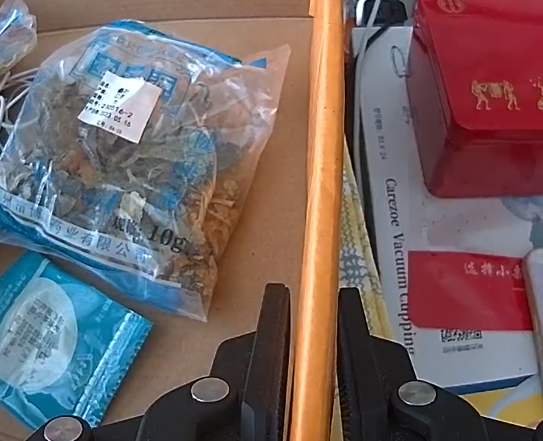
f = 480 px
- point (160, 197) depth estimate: 173 mm.
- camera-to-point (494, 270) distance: 256 mm.
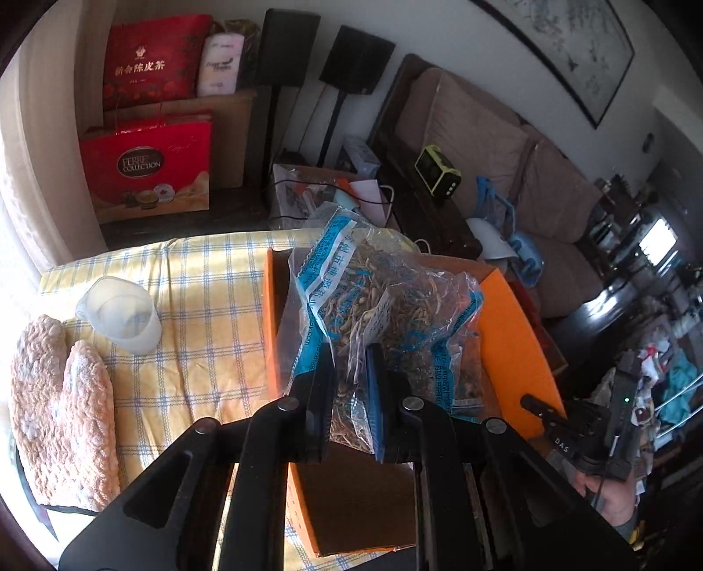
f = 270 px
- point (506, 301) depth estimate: 311 mm.
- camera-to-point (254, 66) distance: 500 mm.
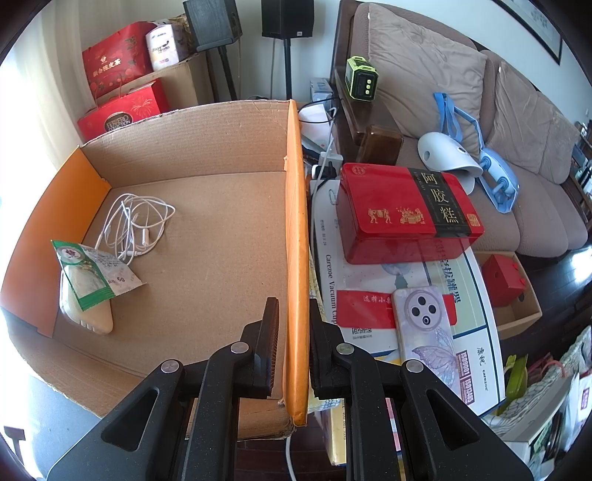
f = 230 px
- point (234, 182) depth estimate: 248 mm.
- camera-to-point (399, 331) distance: 227 mm.
